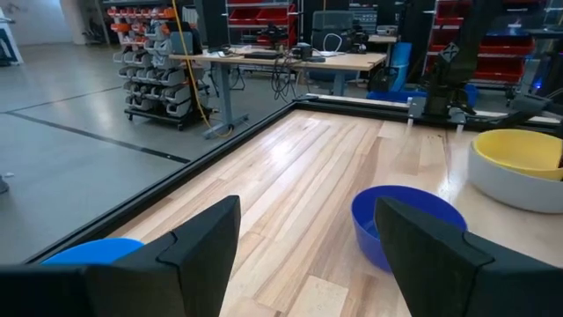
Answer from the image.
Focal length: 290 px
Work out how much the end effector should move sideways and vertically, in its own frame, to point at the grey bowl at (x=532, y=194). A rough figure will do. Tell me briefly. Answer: The gripper should go 312 mm right and 110 mm down.
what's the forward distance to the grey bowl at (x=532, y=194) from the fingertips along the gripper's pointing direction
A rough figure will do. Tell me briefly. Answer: About 234 mm, forward only.
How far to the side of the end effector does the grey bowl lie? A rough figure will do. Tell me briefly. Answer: Looks like 312 mm right.
